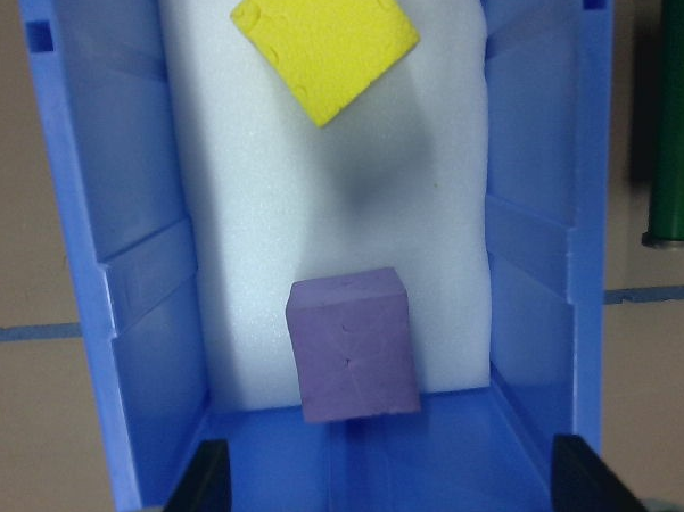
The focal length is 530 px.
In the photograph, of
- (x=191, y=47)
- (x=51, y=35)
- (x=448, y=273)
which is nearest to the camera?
(x=51, y=35)

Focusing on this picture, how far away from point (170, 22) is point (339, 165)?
0.376 ft

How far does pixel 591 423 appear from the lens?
0.210 meters

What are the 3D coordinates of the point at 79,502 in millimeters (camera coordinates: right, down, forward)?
(-187, 175, 373)

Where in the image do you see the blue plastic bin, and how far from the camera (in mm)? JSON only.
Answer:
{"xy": [75, 273], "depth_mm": 197}

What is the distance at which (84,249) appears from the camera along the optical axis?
0.196 meters

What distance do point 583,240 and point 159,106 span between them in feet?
0.692

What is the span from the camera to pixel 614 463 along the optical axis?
0.366 meters

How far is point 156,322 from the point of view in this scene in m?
0.245

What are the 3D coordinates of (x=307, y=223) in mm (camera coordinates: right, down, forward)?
(-19, -18, 298)

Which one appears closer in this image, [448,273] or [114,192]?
[114,192]

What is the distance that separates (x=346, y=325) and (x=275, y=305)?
72 mm

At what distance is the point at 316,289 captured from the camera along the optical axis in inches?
10.93

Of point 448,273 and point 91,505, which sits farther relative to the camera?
point 91,505

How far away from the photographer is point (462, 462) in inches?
10.38

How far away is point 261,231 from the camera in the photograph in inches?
11.76

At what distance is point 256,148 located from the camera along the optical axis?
0.952ft

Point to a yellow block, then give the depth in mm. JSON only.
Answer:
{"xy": [326, 40], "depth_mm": 221}

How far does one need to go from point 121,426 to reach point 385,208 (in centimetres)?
17.1
